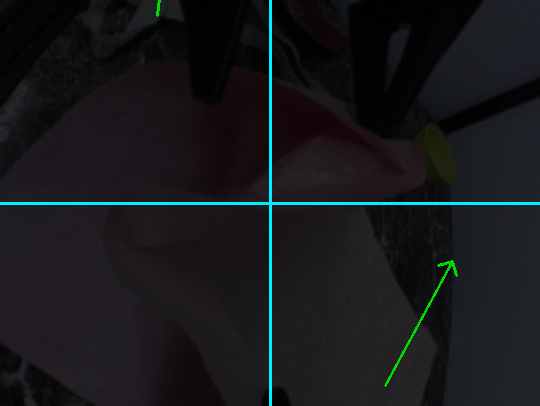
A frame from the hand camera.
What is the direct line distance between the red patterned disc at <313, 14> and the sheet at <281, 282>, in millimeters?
roughly 429 mm
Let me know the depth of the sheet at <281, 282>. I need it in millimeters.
The depth is 343 mm.
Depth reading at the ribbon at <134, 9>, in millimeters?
317 mm from the camera.
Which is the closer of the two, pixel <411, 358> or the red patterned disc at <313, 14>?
Pixel <411, 358> sits closer.
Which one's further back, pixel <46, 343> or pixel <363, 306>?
The farther one is pixel <363, 306>.
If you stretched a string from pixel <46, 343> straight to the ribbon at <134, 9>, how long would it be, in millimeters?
Looks like 317 mm.
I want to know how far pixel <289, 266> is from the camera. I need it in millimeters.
Looks like 355 mm.
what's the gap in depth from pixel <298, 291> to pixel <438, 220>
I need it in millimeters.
Close to 274 mm.
